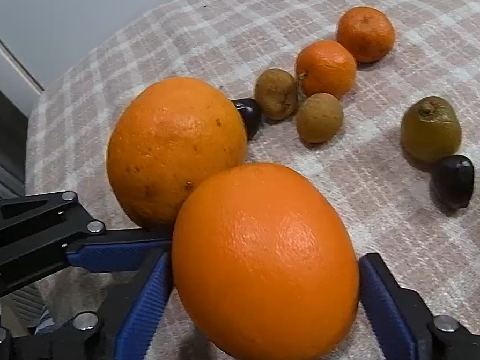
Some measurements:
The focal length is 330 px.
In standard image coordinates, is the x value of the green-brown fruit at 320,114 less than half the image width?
no
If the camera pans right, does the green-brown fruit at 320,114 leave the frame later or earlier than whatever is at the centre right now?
later
